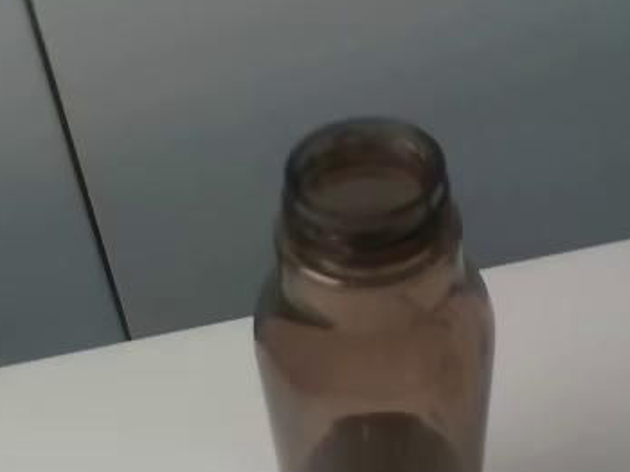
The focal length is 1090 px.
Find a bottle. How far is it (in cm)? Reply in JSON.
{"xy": [373, 308], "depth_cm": 26.4}
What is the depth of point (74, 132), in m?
0.596
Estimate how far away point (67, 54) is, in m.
0.566
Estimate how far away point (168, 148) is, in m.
0.627
